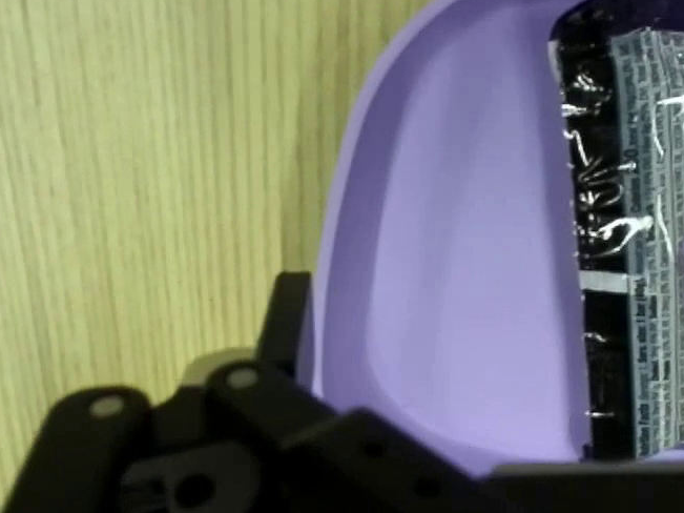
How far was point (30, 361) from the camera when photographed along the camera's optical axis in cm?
26.4

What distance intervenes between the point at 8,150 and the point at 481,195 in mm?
142

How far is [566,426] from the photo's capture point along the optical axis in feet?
0.86

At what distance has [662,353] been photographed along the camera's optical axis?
22.1 cm

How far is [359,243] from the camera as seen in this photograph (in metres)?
0.23

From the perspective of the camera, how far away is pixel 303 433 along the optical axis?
9.7cm

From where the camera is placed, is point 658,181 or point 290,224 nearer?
point 658,181

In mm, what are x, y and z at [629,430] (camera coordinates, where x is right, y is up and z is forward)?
(90, -54, 239)

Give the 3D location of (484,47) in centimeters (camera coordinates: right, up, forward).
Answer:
(4.0, 5.8, 20.9)

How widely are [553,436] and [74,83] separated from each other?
0.630 ft

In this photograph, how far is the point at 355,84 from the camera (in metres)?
0.22

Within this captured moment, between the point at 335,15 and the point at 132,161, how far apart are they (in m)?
0.07

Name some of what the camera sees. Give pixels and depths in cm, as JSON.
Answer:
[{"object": "black-and-silver bar", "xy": [641, 243], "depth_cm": 20.5}, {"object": "purple plate", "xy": [473, 243], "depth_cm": 23.6}]

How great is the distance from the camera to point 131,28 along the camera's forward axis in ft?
0.70

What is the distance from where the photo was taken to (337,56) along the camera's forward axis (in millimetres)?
215

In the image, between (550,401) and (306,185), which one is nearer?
(306,185)

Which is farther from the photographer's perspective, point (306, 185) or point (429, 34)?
point (306, 185)

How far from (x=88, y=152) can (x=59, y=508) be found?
159mm
